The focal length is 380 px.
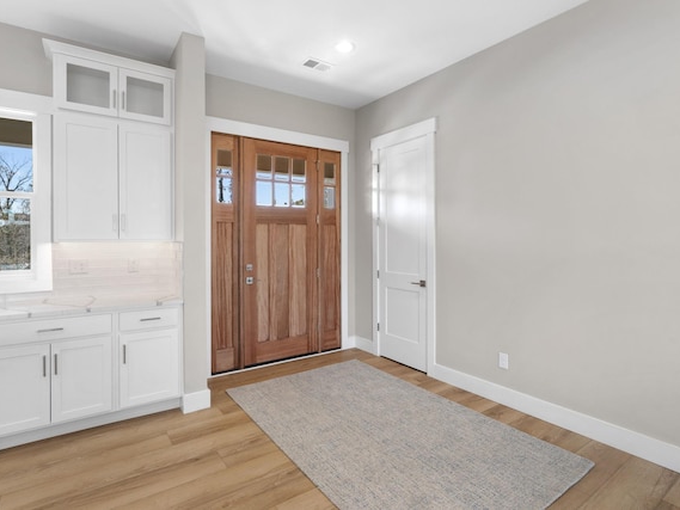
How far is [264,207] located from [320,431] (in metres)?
2.30

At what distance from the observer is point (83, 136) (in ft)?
9.38

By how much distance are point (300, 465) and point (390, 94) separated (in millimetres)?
3606

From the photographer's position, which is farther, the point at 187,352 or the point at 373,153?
the point at 373,153

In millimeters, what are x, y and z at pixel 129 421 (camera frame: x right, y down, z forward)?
(-1564, 1234, 2845)

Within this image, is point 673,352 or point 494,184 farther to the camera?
point 494,184

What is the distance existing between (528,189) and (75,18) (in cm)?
354

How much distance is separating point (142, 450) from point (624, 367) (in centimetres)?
310

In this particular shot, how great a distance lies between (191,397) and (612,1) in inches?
158

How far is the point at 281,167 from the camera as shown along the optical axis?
4122 mm

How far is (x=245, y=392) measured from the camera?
3328mm

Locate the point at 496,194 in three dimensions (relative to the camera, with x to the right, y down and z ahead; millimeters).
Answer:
(1277, -498, 3115)

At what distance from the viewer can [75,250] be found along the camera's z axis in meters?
3.08

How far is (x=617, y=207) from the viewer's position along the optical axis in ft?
7.94

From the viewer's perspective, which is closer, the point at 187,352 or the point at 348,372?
the point at 187,352

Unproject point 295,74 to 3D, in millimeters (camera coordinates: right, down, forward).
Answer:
(-428, -1747, 3697)

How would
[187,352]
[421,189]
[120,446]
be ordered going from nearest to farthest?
1. [120,446]
2. [187,352]
3. [421,189]

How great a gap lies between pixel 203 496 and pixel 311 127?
3.58 meters

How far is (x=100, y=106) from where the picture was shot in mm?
2981

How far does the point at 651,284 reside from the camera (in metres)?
2.28

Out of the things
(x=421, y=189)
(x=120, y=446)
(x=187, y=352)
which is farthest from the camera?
(x=421, y=189)

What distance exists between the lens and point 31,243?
115 inches

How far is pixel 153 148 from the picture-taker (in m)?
3.11
